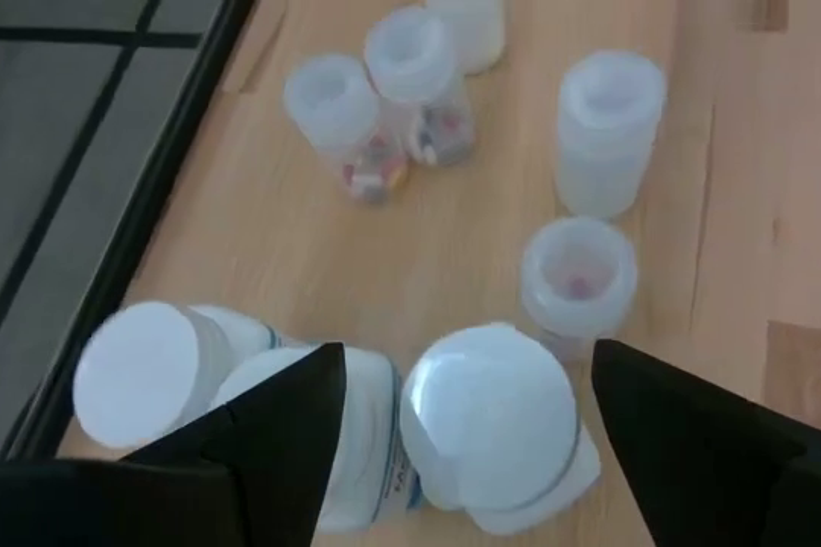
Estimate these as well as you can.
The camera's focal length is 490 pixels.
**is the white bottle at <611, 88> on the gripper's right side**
Yes

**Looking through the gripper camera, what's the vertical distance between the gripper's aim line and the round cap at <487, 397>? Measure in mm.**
5 down

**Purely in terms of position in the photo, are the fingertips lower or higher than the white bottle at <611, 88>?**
Lower

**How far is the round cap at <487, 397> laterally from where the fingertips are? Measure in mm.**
4 to the right

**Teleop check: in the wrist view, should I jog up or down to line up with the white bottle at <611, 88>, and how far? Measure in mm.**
59 up

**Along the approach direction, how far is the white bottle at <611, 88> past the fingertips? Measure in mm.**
71

